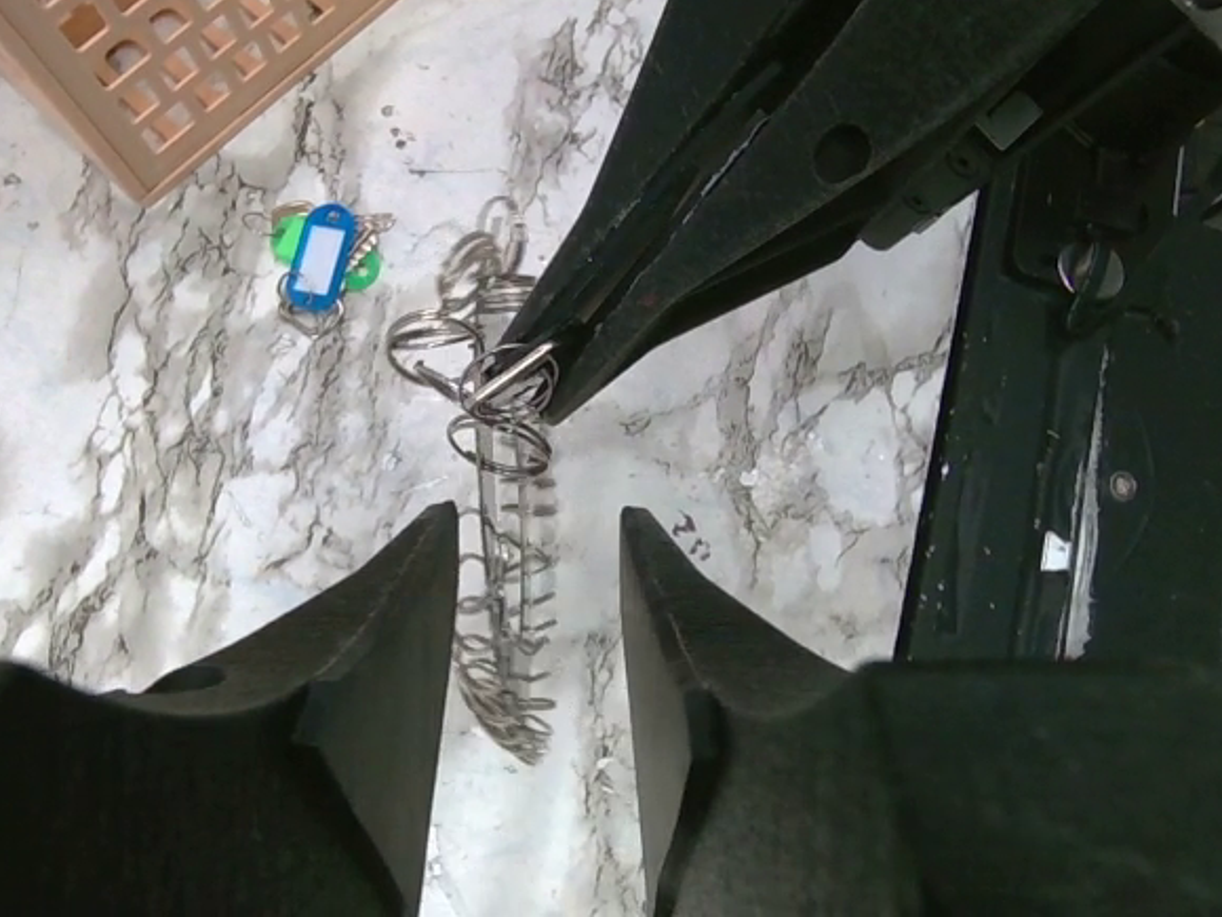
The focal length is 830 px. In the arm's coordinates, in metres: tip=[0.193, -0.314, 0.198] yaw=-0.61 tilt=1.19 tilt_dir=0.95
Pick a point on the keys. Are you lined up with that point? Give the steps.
Keys: pixel (319, 260)
Where the gripper would land if lowered straight down: (540, 613)
Offset right in the image ≈ -0.095 m
Offset up in the image ≈ 0.143 m
Image right, in the arm's axes = (cos(yaw), sin(yaw)) = (cos(-0.61), sin(-0.61)) = (0.820, -0.573)
Image up, in the arm's axes = (-sin(yaw), cos(yaw)) = (0.573, 0.820)
Move = offset right · image right + offset up · image up = -0.095 · (0.820, -0.573) + 0.143 · (0.573, 0.820) = (0.004, 0.172) m
New position = tip + move = (0.193, -0.314) + (0.004, 0.172) = (0.197, -0.142) m
Length of the move = √(0.004² + 0.172²) = 0.172 m
Lined up (within 0.02 m)? 0.172 ≥ 0.02, so no
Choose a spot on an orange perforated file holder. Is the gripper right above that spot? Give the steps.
Orange perforated file holder: pixel (192, 13)
Where the gripper would land if lowered straight down: (540, 613)
Offset right in the image ≈ -0.135 m
Offset up in the image ≈ 0.213 m
Image right, in the arm's axes = (cos(yaw), sin(yaw)) = (cos(-0.61), sin(-0.61)) = (0.820, -0.573)
Image up, in the arm's axes = (-sin(yaw), cos(yaw)) = (0.573, 0.820)
Move = offset right · image right + offset up · image up = -0.135 · (0.820, -0.573) + 0.213 · (0.573, 0.820) = (0.011, 0.252) m
New position = tip + move = (0.193, -0.314) + (0.011, 0.252) = (0.204, -0.062) m
Length of the move = √(0.011² + 0.252²) = 0.252 m
Lined up (within 0.02 m)? 0.252 ≥ 0.02, so no
